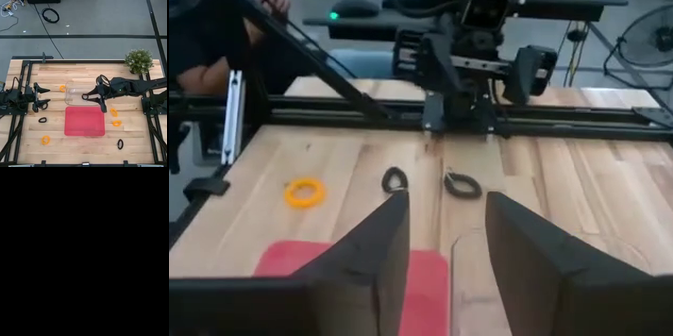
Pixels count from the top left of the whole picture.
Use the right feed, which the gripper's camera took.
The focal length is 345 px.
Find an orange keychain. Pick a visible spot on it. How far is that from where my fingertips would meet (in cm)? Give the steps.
Where the fingertips would meet: at (451, 206), depth ≈ 10.9 cm
Orange keychain: at (304, 190), depth ≈ 50.2 cm
Ahead = object depth - fingertip depth = 50.2 - 10.9 = 39.3 cm
Right of the fingertips ≈ -17.6 cm
Down from the fingertips ≈ 4.4 cm
Distance = √(ahead² + right² + down²) = √(39.3² + (-17.6)² + 4.4²) = 43.3 cm
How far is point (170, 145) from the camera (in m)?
1.28
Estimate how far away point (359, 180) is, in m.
0.52
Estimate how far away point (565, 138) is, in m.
0.59
